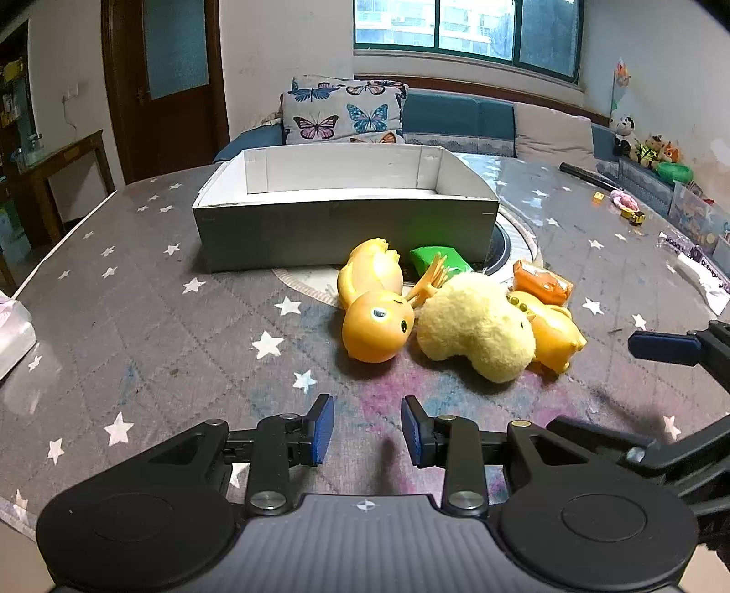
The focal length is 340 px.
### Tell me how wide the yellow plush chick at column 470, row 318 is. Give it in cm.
5.2 cm

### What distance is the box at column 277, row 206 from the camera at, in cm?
26.0 cm

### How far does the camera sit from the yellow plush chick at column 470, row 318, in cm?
19.7 cm

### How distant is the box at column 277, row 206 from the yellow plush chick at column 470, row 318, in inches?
6.9 in

